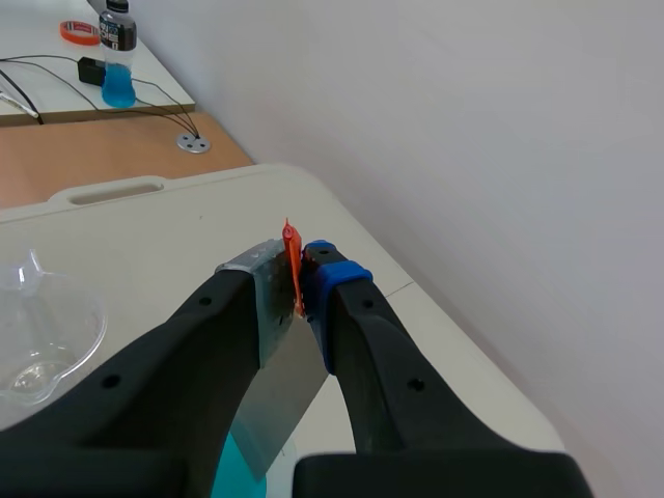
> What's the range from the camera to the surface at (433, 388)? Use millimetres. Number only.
64
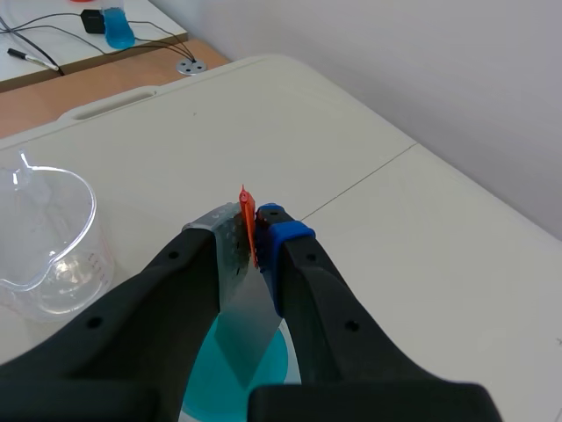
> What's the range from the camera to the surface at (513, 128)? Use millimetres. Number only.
466
